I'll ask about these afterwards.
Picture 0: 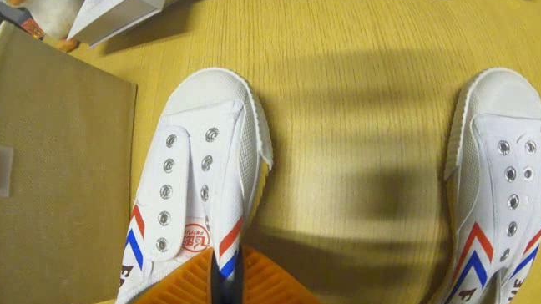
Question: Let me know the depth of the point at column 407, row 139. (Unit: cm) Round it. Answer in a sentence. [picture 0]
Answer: The point at column 407, row 139 sits about 18cm away.

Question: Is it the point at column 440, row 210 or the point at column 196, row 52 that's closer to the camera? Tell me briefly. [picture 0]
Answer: The point at column 440, row 210.

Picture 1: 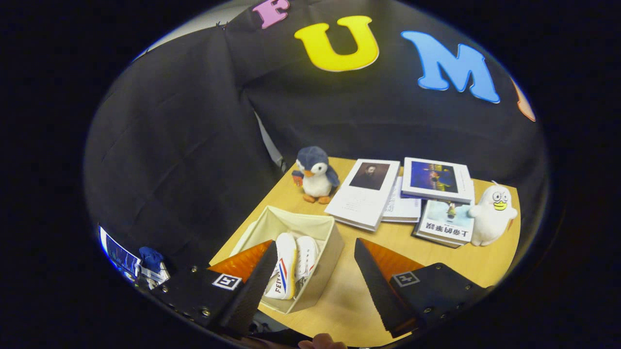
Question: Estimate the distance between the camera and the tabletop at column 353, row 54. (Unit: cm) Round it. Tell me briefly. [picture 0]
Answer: About 20cm.

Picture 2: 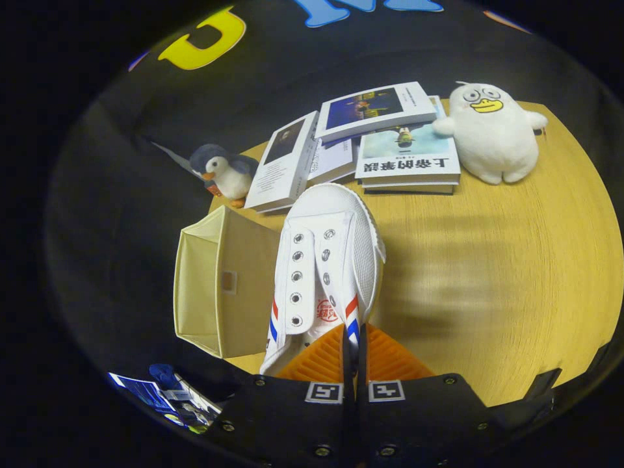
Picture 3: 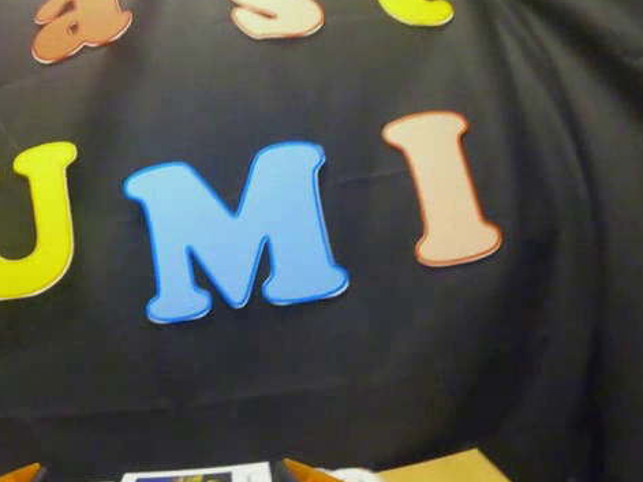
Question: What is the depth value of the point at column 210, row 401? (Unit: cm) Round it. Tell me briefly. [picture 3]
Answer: 71cm, roughly.

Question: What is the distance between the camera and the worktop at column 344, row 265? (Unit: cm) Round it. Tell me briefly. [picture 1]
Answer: Estimated at 37cm.

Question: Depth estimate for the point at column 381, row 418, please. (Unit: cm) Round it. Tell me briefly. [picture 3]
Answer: 75cm from the camera.

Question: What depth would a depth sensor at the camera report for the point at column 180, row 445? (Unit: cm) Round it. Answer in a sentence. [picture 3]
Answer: I'd estimate 70cm.

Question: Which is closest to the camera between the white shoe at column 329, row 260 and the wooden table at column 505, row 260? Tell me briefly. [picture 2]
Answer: The white shoe.

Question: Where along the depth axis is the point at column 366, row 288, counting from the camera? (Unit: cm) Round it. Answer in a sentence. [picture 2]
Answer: It's roughly 13cm from the lens.

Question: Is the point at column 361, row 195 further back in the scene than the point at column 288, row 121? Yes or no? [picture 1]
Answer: No

